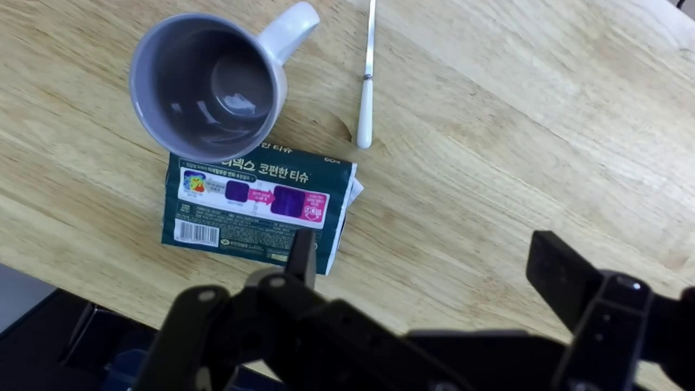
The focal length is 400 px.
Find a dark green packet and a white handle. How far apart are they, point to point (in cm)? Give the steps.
Dark green packet: pixel (240, 201), depth ≈ 35.0 cm
White handle: pixel (367, 87), depth ≈ 35.0 cm
Gap in the image plane ≈ 15.0 cm
Depth gap = 35.0 - 35.0 = 0.0 cm
Straight-line distance = √(gap in the image plane² + depth gap²) = √(15.0² + 0.0²) = 15.0 cm
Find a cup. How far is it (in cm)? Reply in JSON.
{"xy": [208, 80], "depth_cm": 33.5}
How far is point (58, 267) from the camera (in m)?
0.40
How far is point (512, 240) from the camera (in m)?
0.41
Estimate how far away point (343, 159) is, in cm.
37.5
